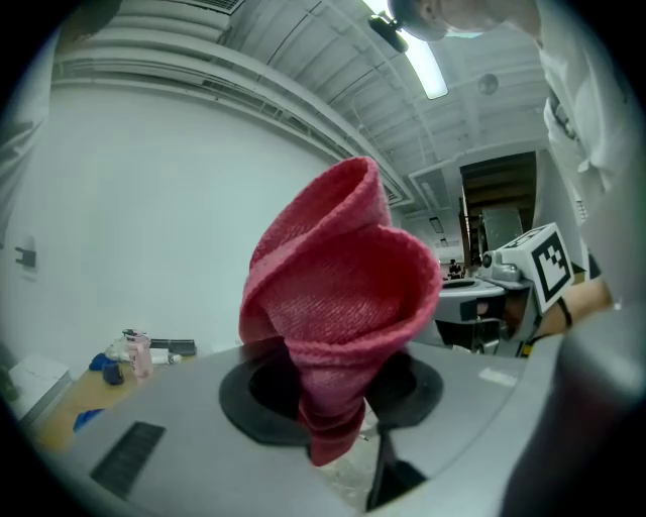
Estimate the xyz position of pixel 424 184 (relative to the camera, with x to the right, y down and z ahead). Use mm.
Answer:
(1640, -1201, 2102)

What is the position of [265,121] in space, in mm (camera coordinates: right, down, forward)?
(-607, -1408, 1211)

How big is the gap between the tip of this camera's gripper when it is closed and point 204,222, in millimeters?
1180

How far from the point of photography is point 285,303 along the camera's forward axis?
0.236 feet

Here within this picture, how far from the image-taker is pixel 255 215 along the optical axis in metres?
1.144

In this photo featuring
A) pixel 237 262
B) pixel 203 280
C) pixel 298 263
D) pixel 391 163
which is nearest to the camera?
pixel 298 263

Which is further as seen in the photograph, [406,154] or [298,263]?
[406,154]

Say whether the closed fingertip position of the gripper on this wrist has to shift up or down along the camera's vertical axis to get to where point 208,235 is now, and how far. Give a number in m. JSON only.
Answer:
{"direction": "up", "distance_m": 0.202}

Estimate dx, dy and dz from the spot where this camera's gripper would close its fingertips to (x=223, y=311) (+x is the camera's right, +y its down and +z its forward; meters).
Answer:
(-0.715, 0.327, 0.811)

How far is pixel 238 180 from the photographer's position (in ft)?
3.456

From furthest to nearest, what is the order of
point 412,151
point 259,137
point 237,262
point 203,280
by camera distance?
point 412,151 → point 259,137 → point 237,262 → point 203,280

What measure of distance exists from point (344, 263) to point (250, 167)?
4.777 ft

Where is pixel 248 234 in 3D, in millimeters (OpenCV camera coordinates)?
(-583, -174, 1096)

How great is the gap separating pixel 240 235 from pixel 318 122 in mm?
1287

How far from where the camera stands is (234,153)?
1024 millimetres

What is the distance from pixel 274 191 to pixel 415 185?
7.117 ft

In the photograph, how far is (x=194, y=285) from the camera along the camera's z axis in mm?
815

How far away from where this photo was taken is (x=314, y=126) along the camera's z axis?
4.039ft

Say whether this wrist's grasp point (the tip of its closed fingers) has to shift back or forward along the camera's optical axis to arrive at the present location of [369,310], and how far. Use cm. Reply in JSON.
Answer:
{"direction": "back", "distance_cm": 4.3}

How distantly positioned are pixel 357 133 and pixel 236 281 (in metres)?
1.796

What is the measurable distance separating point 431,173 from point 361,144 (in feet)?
4.371

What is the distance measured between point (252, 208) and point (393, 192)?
2.214m

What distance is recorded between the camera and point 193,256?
2.711 ft

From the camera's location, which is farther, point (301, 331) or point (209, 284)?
point (209, 284)

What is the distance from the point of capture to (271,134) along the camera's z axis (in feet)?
4.103

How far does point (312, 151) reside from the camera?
1600mm

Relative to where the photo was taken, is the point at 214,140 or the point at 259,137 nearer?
the point at 214,140
